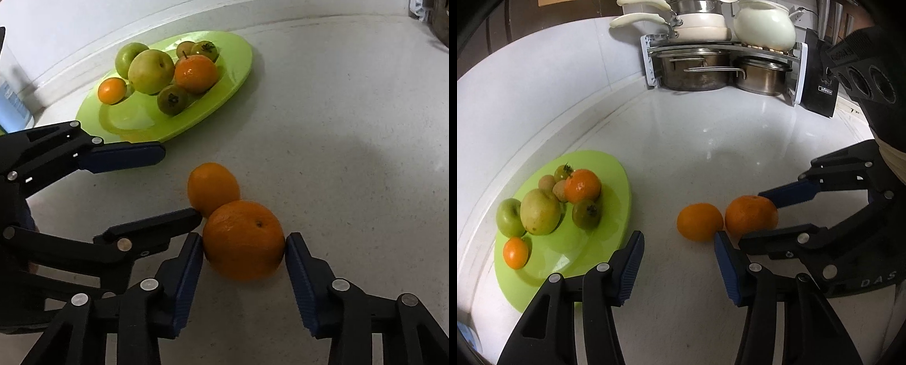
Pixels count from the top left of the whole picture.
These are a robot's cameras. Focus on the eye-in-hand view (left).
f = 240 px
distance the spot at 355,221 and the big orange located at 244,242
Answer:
It comes to 0.075 meters.
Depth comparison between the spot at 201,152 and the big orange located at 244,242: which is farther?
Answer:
The more distant is the spot at 201,152.
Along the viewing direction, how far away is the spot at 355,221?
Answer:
About 0.130 meters.
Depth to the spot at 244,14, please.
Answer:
It's about 0.292 meters away.
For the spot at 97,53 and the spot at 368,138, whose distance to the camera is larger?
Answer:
The spot at 97,53, I'd say.
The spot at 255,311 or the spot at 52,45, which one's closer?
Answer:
the spot at 255,311
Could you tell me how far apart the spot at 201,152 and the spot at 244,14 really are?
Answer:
Looks like 0.247 meters.
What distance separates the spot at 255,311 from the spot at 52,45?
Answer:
Somewhere around 0.476 meters.
